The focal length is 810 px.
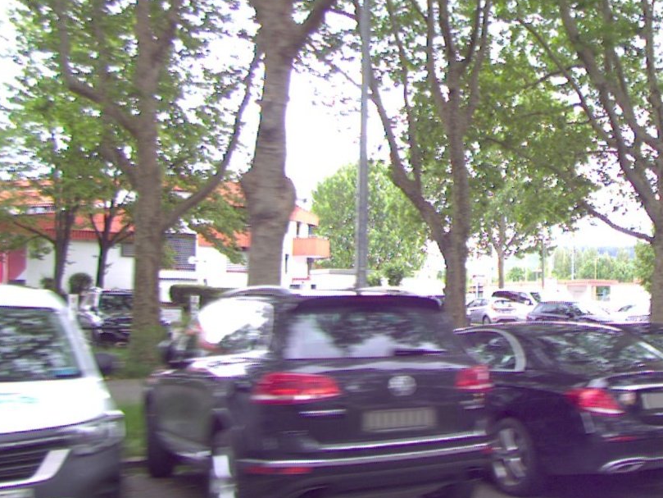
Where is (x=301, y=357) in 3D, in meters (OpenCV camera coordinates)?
(-0.18, 0.66, 5.18)

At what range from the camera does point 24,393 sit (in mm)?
5021

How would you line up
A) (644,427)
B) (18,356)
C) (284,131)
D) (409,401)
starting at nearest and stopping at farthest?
(409,401), (644,427), (18,356), (284,131)

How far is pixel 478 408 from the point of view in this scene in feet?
17.1

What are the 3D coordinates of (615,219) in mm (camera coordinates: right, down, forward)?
(8465, -876, 23202)

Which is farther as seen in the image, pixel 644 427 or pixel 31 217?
pixel 31 217

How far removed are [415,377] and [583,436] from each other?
167cm

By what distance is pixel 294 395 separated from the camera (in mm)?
5175

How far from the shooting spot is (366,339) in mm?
5180

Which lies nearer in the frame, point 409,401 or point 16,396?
point 16,396

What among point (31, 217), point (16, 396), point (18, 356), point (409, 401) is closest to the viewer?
point (16, 396)

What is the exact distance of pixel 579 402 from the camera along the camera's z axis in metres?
5.98

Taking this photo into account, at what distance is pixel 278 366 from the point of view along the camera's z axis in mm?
5009

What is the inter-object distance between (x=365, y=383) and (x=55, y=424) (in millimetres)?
1843

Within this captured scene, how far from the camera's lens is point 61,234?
36765 mm

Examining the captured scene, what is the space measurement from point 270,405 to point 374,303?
3.09 feet

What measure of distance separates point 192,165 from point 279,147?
98.9 ft

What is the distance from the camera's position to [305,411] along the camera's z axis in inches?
200

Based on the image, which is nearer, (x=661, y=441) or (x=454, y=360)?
(x=454, y=360)

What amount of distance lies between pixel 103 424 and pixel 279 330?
1.22 metres

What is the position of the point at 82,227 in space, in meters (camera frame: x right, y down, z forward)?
(-12.33, -0.98, 43.01)

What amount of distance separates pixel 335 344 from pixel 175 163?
35.3 meters

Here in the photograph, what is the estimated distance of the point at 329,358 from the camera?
5214 millimetres
